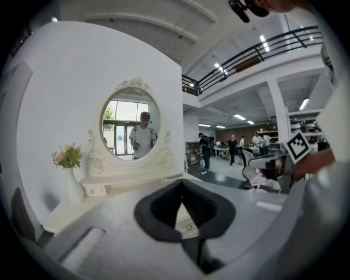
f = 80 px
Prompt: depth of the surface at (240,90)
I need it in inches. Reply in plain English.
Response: Along the camera's viewing axis, the surface at (240,90) is 71.5 in out.

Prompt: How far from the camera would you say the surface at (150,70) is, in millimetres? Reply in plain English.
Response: The distance from the camera to the surface at (150,70) is 716 mm.

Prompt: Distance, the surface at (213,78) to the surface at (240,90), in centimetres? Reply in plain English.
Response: The real-world distance between the surface at (213,78) and the surface at (240,90) is approximately 156.6 cm.

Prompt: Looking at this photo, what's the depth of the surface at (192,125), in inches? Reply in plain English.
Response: The surface at (192,125) appears at a camera distance of 191.7 in.

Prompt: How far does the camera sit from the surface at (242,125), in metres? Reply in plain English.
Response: The surface at (242,125) appears at a camera distance of 5.310 m.

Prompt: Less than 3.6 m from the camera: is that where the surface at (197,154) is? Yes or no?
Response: no

